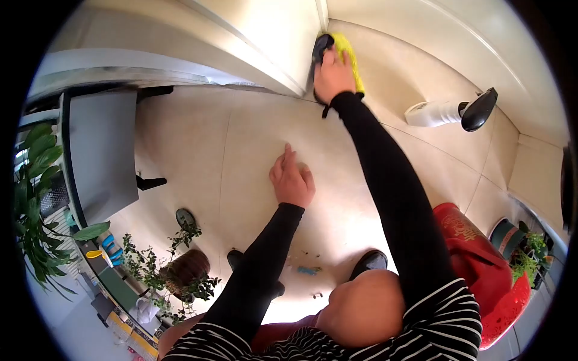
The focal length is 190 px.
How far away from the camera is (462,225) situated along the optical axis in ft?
1.017

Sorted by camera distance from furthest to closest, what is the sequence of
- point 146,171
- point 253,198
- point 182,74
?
1. point 146,171
2. point 253,198
3. point 182,74

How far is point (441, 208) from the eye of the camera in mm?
405

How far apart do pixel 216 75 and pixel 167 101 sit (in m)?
0.331

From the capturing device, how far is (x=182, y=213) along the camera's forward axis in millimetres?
620

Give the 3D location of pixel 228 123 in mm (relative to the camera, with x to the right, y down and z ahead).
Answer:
(-182, -182, 484)

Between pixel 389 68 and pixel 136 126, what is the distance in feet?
3.078

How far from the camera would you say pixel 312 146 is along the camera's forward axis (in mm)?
463

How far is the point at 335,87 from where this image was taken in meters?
0.331

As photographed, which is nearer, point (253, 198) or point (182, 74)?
point (182, 74)

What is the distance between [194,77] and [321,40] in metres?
0.284

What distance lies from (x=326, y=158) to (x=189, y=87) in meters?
0.485

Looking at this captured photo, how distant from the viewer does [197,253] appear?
0.671 m

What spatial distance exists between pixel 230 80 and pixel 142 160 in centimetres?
60.7

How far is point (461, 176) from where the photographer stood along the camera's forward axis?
36.2 cm

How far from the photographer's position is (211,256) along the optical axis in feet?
2.232

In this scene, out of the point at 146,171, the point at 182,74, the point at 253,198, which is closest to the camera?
the point at 182,74

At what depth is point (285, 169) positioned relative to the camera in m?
0.450

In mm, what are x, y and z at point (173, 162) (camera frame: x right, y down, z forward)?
(-437, -90, 570)

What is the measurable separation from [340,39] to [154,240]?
111.4 centimetres

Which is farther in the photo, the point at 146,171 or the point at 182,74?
the point at 146,171

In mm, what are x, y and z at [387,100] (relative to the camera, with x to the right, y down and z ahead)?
(232, -213, 375)
